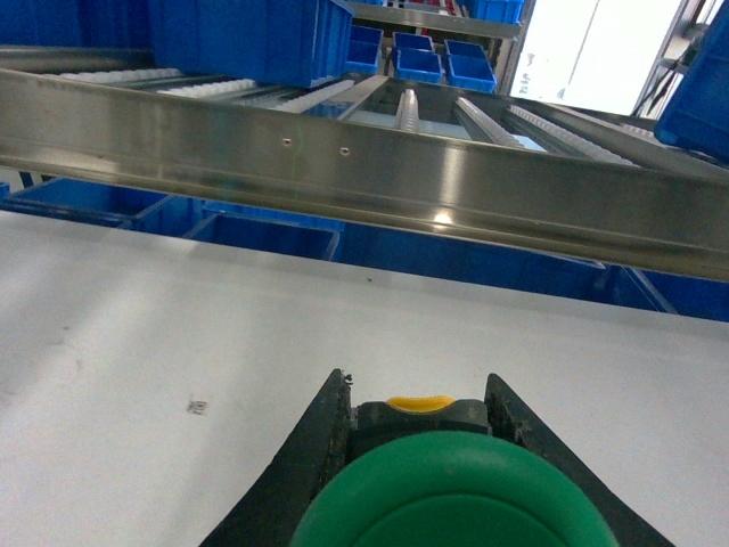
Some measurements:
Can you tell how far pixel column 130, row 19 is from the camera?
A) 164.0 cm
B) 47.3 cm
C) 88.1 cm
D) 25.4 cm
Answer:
C
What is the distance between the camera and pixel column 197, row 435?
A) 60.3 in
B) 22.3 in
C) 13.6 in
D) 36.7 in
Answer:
C
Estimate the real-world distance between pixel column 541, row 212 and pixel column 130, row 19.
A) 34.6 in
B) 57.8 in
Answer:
A
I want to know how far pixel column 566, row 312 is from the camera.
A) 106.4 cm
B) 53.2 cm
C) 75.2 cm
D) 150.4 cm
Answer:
B
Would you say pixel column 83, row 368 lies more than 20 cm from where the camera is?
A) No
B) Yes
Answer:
B
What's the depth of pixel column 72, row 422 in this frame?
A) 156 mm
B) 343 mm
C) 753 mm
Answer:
B
